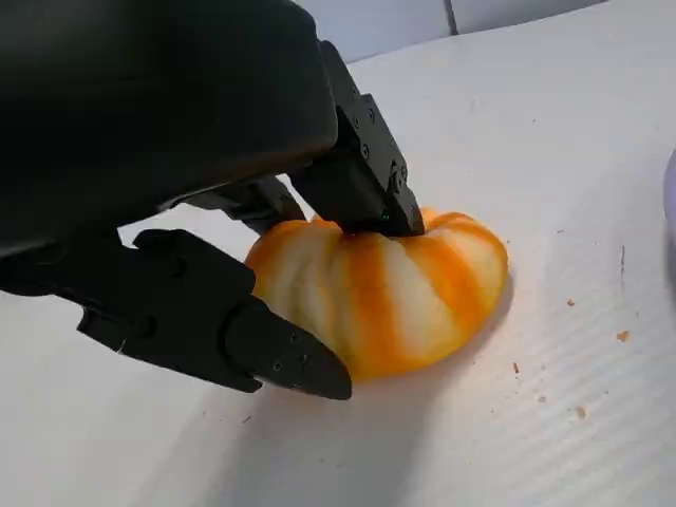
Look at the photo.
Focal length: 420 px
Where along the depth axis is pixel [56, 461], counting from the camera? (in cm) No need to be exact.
19

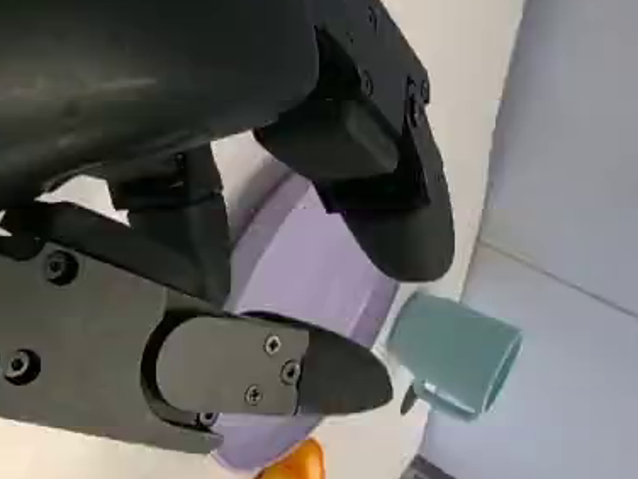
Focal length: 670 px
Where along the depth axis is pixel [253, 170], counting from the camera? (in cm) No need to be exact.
31

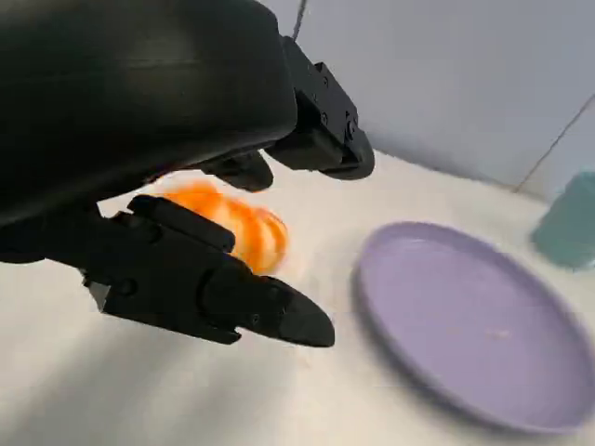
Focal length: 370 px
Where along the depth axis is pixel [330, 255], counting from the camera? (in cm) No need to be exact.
34

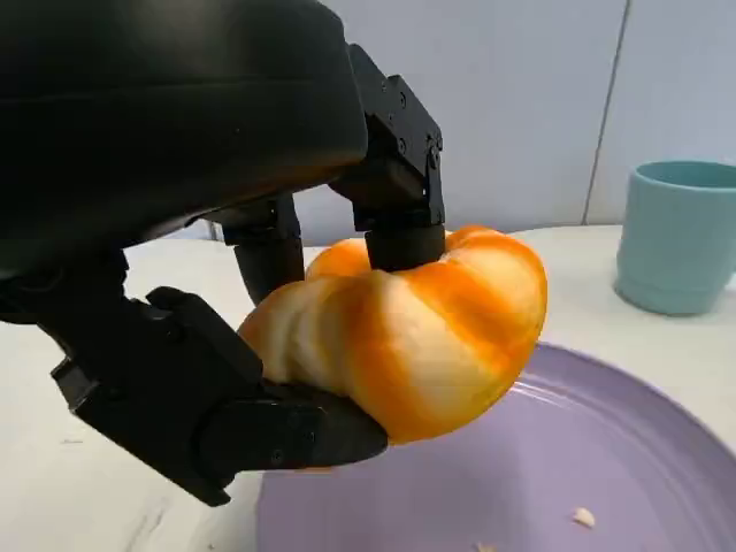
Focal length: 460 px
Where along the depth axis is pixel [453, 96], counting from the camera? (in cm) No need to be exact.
39

